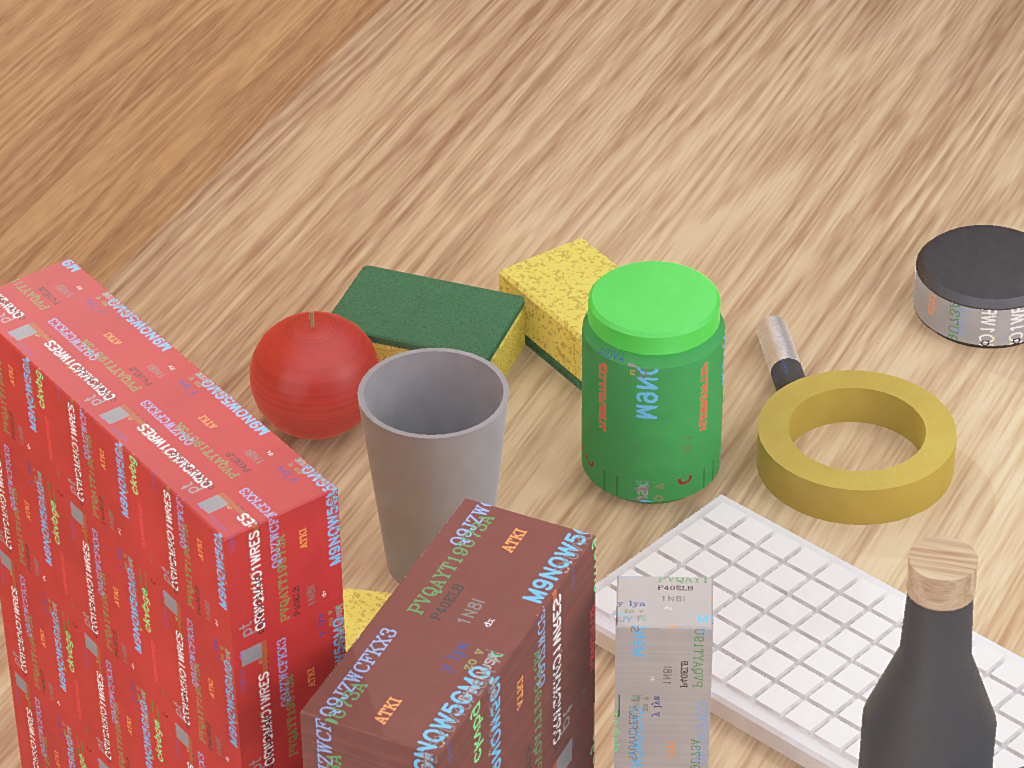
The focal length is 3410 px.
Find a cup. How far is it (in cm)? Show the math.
Position in the image: (430, 443)
Edge pixels: (371, 472), (502, 449)
Apparent size = √((502 − 371)² + (472 − 449)²) = 133 px
True size ≈ 6.9 cm
Depth = focal length × true size / apparent size = 3410 × 6.9 / 133 = 176.9 cm
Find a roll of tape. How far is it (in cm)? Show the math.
Position in the image: (849, 487)
Edge pixels: (757, 439), (954, 455)
Apparent size = √((954 − 757)² + (455 − 439)²) = 198 px
True size ≈ 10.7 cm
Depth = focal length × true size / apparent size = 3410 × 10.7 / 198 = 184.3 cm
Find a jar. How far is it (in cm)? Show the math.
Position in the image: (652, 382)
Edge pixels: (653, 261), (653, 503)
Apparent size = 503 − 261 = 242 px
True size ≈ 13.2 cm
Depth = focal length × true size / apparent size = 3410 × 13.2 / 242 = 186.0 cm
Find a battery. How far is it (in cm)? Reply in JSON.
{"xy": [779, 351], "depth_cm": 195.4}
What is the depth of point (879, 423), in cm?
192.5
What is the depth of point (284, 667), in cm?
145.2
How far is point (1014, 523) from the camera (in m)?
1.855
